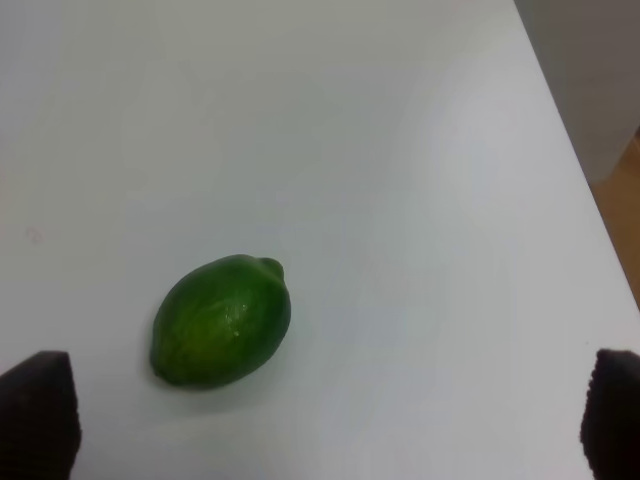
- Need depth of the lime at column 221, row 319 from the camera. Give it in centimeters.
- 33.5 cm.
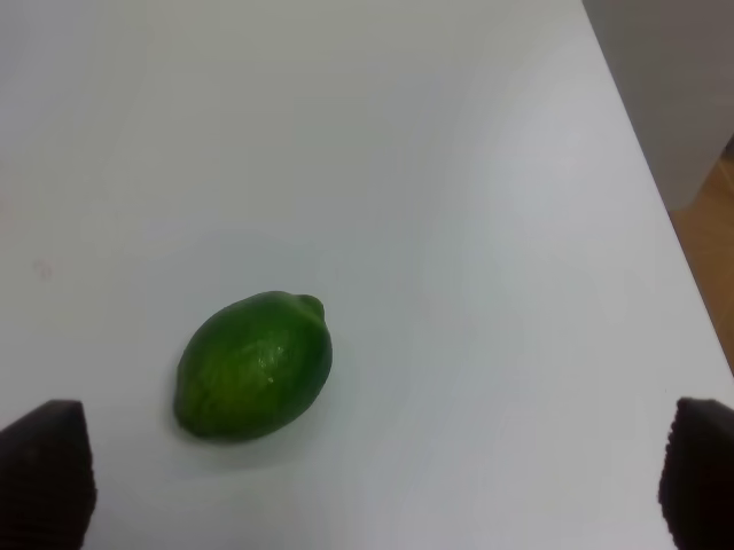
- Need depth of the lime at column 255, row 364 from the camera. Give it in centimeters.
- 33.5 cm.
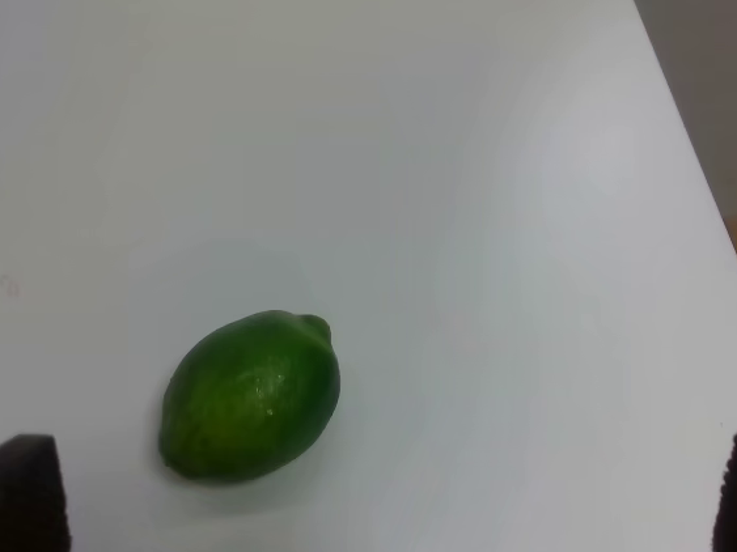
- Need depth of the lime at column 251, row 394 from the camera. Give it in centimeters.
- 33.5 cm.
